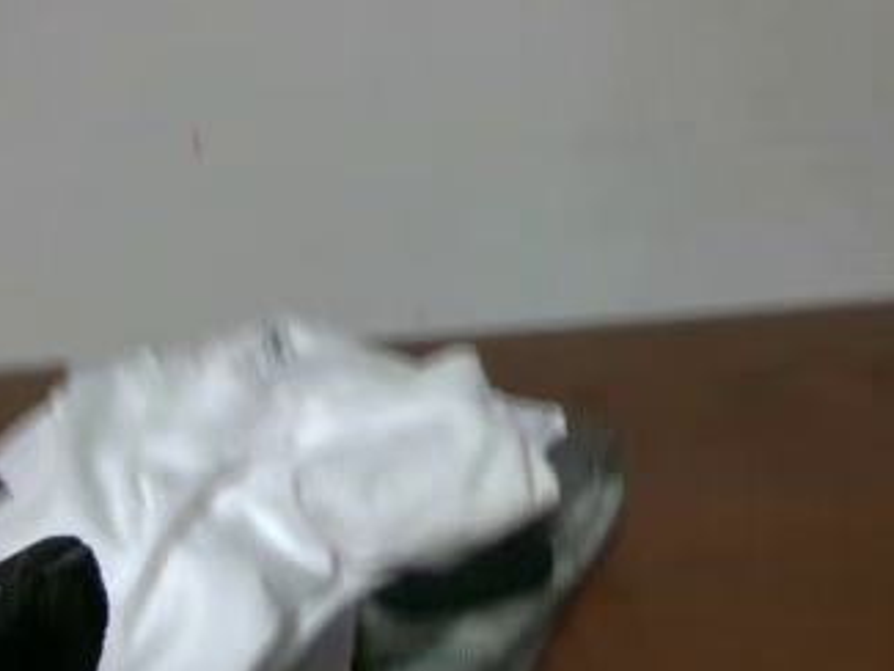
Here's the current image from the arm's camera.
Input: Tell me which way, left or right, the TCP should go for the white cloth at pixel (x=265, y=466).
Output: left
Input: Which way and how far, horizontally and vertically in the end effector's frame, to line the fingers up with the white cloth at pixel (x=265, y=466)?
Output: 9.5 cm left, 13.7 cm down
